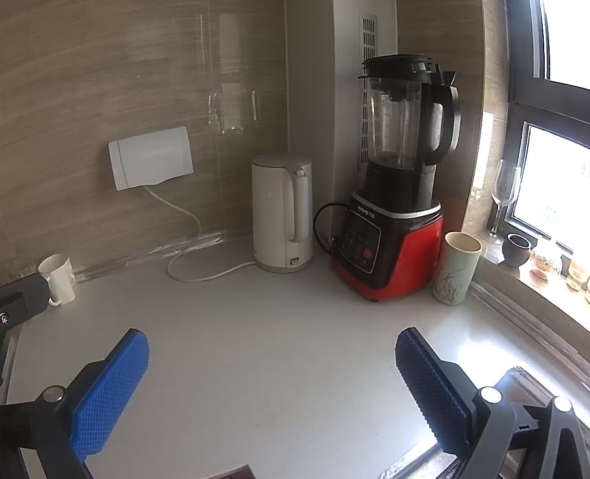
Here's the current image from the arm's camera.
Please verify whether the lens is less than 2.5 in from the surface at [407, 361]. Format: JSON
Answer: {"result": false}
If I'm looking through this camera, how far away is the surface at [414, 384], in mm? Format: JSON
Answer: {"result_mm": 93}
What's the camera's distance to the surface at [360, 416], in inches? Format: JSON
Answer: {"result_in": 14.7}
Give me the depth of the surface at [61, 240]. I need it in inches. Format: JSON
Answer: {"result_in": 22.7}
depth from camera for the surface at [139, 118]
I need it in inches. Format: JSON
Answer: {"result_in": 22.6}
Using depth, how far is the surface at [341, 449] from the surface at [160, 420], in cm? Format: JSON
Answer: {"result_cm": 26.1}
